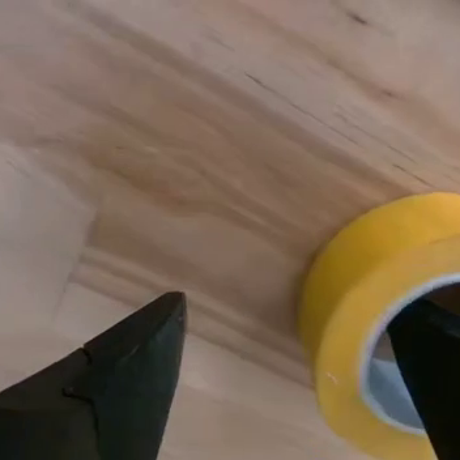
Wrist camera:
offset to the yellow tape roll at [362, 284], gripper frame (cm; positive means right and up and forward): [+1.0, +1.8, -2.2]
